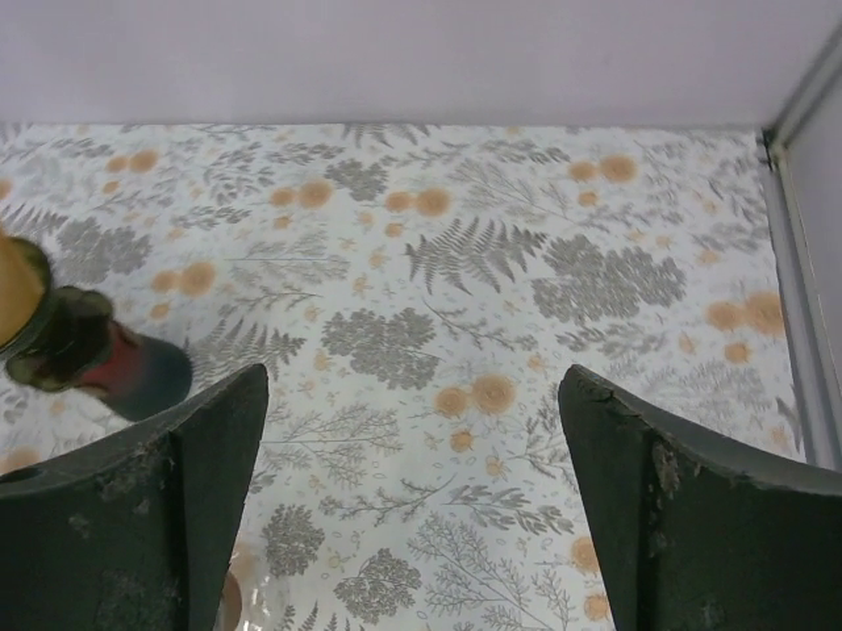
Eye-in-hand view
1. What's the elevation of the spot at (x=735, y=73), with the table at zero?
59 millimetres.
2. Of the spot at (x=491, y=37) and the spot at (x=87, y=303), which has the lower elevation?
The spot at (x=491, y=37).
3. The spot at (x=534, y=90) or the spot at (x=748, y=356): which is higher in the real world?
The spot at (x=534, y=90).
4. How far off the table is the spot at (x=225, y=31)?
131 millimetres.
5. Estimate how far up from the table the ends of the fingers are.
350 millimetres.
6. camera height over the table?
492 millimetres.
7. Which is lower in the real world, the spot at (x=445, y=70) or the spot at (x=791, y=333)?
The spot at (x=791, y=333).
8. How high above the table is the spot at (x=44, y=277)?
208 millimetres.
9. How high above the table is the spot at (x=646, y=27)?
116 millimetres.
